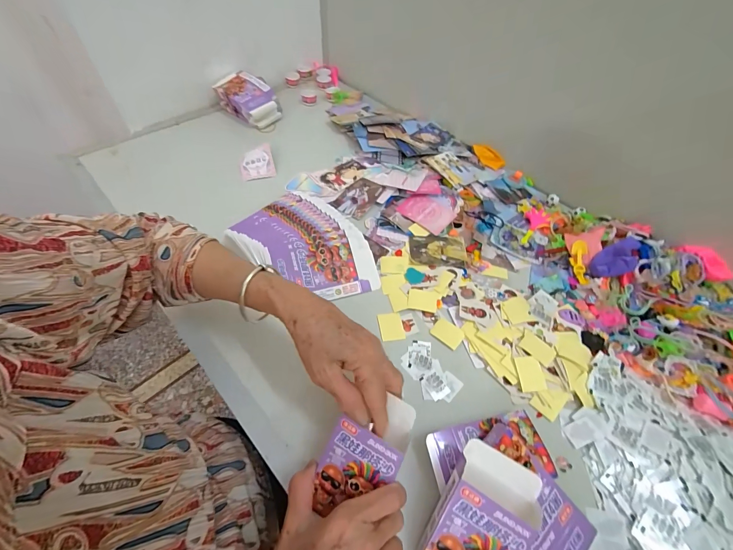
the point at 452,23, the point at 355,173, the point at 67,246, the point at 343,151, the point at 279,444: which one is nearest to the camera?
the point at 67,246

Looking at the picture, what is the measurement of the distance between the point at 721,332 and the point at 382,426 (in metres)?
0.452

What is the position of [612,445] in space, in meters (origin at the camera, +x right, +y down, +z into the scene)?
(0.264, 0.182, 0.337)

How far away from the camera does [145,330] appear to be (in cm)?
105.6

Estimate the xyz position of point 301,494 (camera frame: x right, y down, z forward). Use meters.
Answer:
(-0.055, 0.186, 0.268)

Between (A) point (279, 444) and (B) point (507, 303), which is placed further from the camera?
(B) point (507, 303)

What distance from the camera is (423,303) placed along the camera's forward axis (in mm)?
437

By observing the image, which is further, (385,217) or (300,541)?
(385,217)

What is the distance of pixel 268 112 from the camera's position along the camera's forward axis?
67.4 cm

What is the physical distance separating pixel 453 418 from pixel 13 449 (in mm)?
350

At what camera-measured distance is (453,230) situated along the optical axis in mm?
530

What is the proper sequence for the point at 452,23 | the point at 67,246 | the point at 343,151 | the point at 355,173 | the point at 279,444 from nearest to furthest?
1. the point at 67,246
2. the point at 279,444
3. the point at 452,23
4. the point at 355,173
5. the point at 343,151

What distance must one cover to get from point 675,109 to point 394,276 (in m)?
0.553

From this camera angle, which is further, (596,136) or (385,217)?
(596,136)

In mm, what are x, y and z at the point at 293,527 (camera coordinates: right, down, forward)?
(-57, 196, 245)

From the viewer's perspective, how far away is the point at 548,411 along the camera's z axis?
1.191 feet

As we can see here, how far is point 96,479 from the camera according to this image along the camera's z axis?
0.192 metres

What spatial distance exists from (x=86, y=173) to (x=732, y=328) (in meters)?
1.026

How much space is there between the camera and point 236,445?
1.206 feet

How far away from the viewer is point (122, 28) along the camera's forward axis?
634 millimetres

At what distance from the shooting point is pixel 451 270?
47.2 cm

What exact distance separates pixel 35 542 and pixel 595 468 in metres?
0.450

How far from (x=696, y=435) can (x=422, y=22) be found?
0.575m
